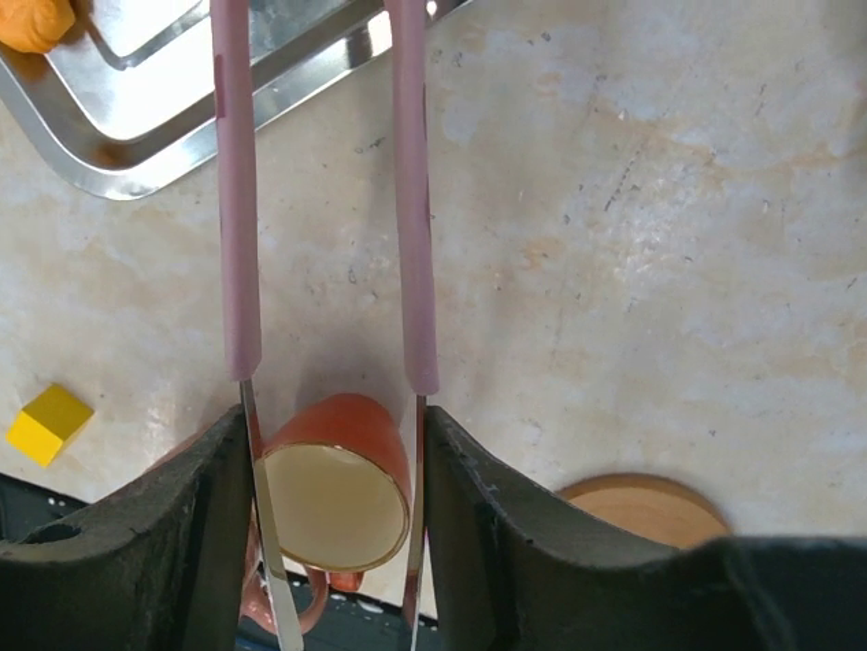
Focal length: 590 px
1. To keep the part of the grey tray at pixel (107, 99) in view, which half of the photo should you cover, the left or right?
right
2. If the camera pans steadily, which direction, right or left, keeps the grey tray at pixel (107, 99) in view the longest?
left
